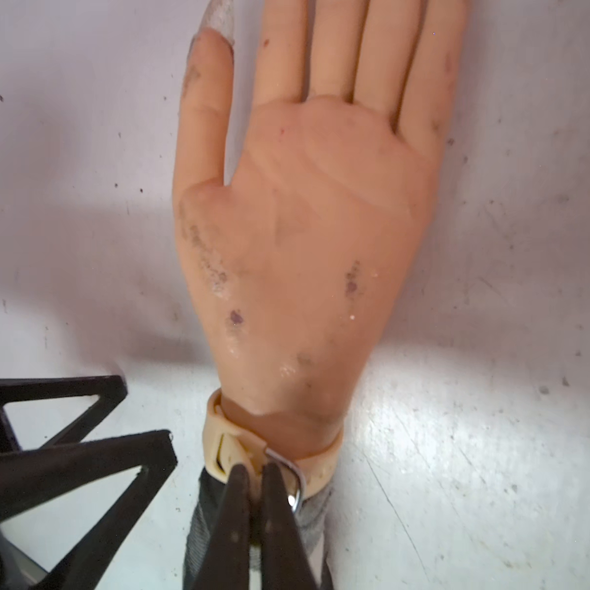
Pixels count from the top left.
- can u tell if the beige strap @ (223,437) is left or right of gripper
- left
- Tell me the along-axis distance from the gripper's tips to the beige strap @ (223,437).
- approx. 1.4 cm
